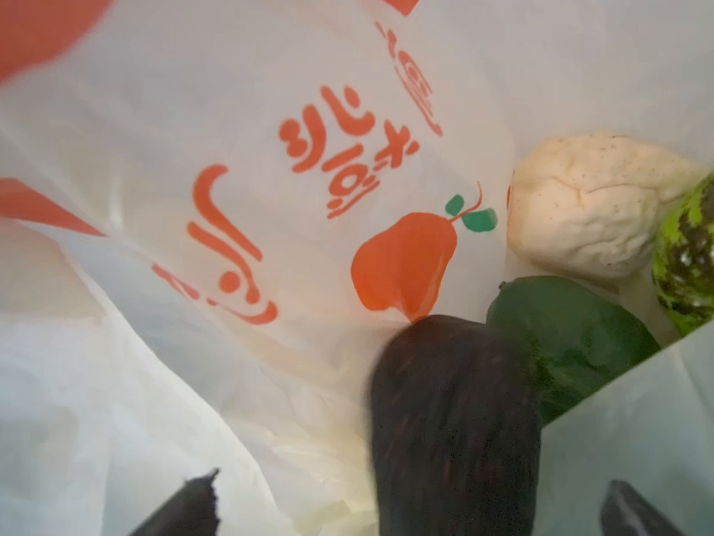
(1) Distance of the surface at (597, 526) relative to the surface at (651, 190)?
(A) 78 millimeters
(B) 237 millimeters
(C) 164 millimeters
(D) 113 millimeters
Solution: D
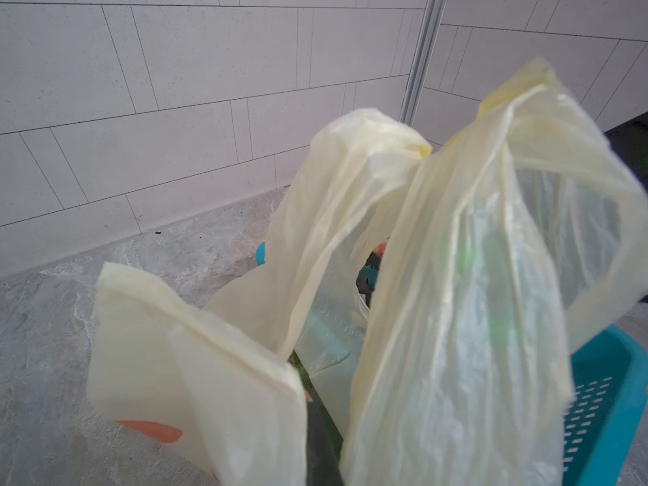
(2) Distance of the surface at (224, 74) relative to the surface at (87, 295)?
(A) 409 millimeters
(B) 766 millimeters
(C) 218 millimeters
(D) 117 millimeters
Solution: A
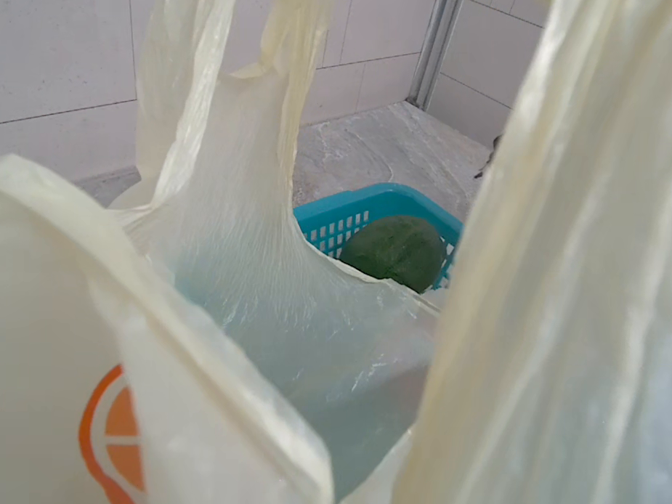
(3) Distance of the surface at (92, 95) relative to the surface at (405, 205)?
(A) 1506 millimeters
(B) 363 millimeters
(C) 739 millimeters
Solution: B
